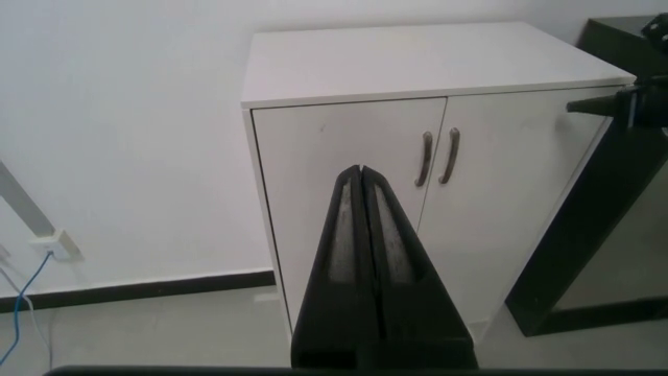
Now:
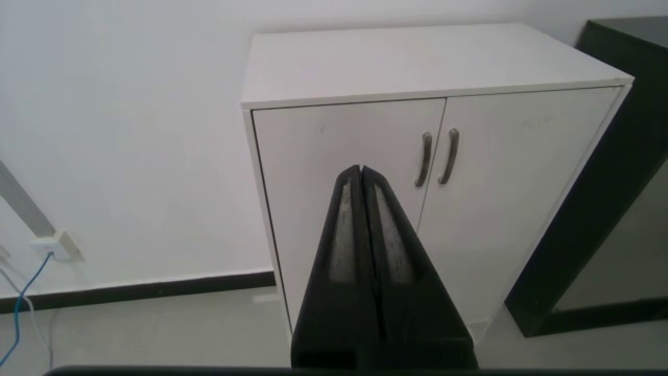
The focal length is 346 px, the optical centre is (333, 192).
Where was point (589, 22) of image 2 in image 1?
[590, 21]
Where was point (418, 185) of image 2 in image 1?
[418, 185]
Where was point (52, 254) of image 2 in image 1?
[52, 253]
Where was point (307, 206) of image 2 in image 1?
[307, 206]
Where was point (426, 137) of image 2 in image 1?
[426, 136]
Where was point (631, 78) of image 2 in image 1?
[633, 78]
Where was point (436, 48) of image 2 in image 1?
[437, 47]
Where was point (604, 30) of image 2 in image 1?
[605, 29]
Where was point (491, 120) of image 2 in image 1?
[491, 120]
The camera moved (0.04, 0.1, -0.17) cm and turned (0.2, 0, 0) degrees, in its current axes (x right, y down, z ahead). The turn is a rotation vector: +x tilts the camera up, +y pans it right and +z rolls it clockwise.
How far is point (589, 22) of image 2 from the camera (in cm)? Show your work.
In image 1: (590, 21)
Lens distortion: small
Corrected for the turn = (590, 21) rotated by (-0.2, 0, 0) degrees = (590, 23)
Disparity in x = 590 - 589 = 1 px, too small to triangulate
Depth by eye ≈ 68.4 cm
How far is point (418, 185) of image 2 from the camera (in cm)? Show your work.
In image 1: (418, 185)
Lens distortion: small
Corrected for the turn = (418, 185) rotated by (-0.2, 0, 0) degrees = (418, 186)
Disparity in y = 186 - 185 = 1 px, too small to triangulate
Depth by eye ≈ 53.6 cm
